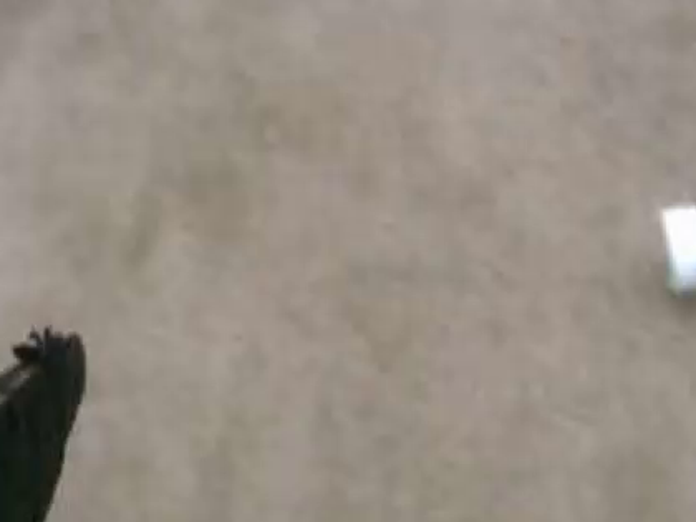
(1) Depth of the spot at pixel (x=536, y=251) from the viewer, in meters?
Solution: 0.45
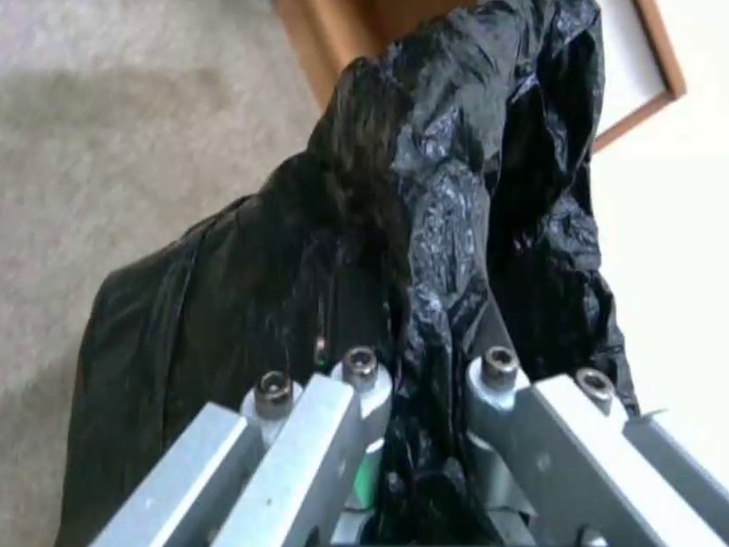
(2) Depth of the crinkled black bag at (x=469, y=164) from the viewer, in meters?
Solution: 0.12
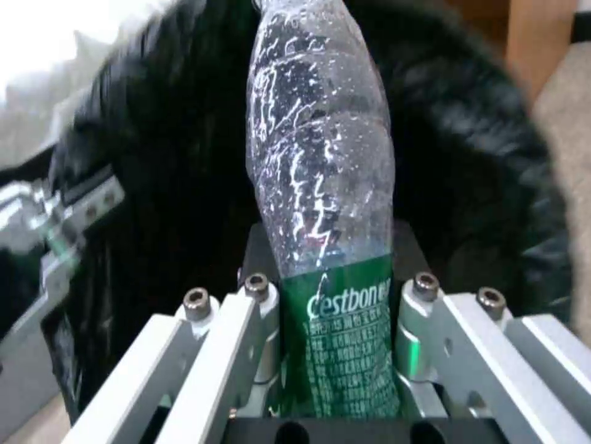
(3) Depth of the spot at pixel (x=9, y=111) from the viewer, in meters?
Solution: 0.42
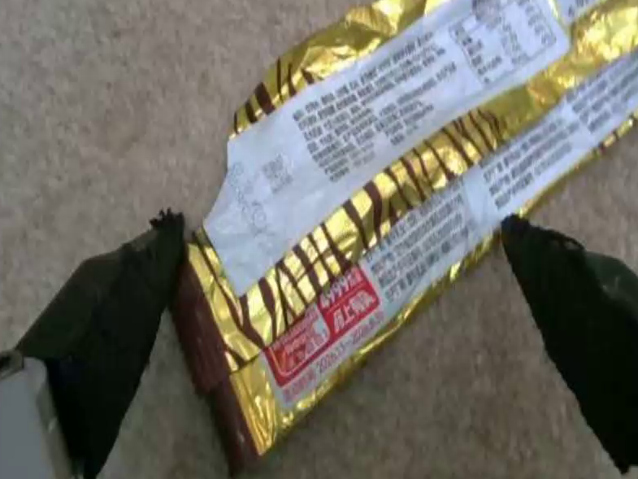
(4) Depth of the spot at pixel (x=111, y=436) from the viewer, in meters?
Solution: 0.08
